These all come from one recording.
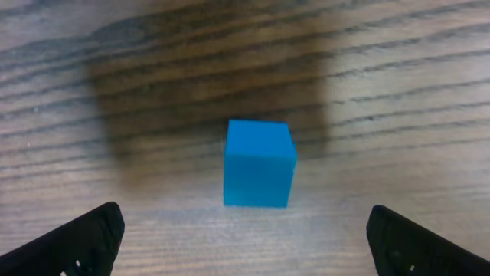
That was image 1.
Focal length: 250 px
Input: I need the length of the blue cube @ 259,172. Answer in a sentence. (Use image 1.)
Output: In real life, the blue cube @ 259,172 is about 3.6 cm long.
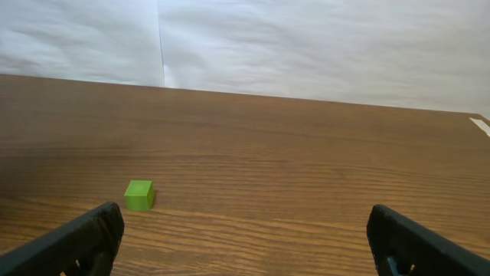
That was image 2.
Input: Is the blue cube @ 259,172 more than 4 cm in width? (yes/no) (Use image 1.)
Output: No
